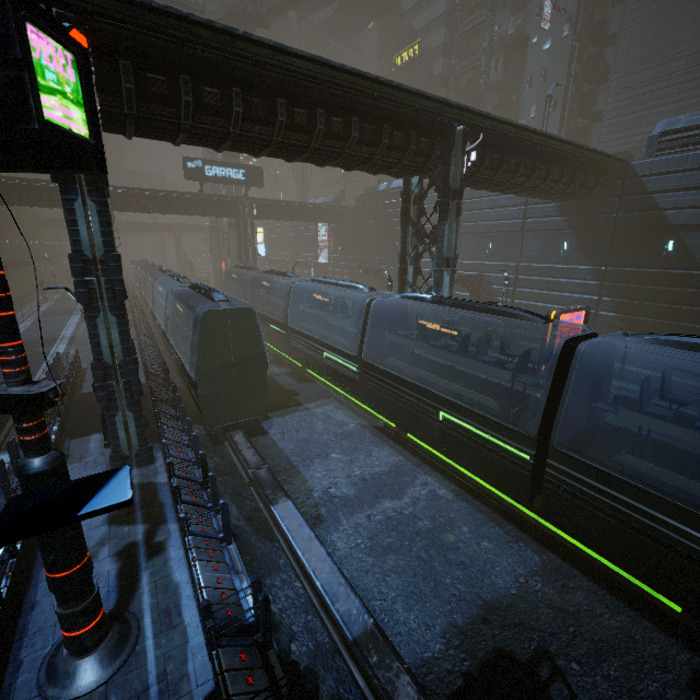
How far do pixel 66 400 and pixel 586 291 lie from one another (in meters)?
29.5

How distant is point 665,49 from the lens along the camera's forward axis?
26.5 m

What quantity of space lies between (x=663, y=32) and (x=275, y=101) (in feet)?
113

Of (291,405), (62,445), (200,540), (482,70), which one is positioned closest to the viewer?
(200,540)

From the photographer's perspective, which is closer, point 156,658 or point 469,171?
point 156,658

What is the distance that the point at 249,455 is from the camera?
12.7 m

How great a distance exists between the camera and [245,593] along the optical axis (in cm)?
724

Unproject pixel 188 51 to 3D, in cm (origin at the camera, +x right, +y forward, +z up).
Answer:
(-413, 896, 763)

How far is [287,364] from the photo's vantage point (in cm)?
2489

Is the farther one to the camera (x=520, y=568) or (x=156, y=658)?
(x=520, y=568)

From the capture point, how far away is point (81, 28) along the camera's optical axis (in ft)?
27.1

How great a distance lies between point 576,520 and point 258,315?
23.4 meters

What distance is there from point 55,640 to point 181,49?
519 inches

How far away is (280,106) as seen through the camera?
10555mm

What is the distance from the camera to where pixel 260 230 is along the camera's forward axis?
134 feet

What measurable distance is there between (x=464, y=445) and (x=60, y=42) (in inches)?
476

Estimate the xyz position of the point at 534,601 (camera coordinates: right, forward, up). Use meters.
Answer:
(4.39, 8.33, -5.97)

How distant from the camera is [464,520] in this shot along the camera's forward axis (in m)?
10.8

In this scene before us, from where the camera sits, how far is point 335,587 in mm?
7805

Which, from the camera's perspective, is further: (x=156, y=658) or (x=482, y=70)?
(x=482, y=70)

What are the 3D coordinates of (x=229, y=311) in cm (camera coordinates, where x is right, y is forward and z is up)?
(-451, 1305, 145)

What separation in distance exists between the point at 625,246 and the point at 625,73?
18.8 m

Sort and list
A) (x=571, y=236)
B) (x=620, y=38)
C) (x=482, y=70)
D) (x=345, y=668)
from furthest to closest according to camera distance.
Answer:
(x=482, y=70) → (x=620, y=38) → (x=571, y=236) → (x=345, y=668)
